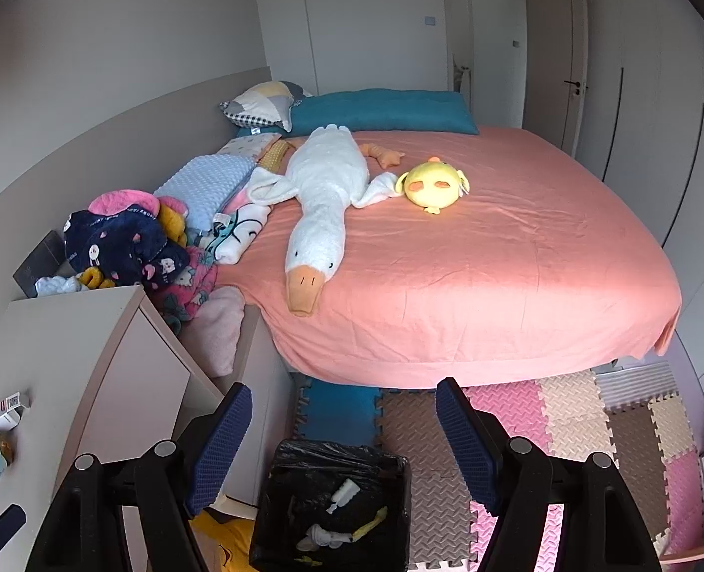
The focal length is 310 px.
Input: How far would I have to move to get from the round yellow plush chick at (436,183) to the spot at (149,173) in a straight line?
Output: 99 cm
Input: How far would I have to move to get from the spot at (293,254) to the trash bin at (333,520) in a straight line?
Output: 71 cm
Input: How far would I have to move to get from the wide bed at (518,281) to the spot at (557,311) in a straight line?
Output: 16 cm
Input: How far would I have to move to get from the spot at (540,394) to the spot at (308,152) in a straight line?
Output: 115 cm
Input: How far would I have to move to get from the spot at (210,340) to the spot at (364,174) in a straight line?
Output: 69 cm
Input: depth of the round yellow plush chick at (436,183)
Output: 86 cm
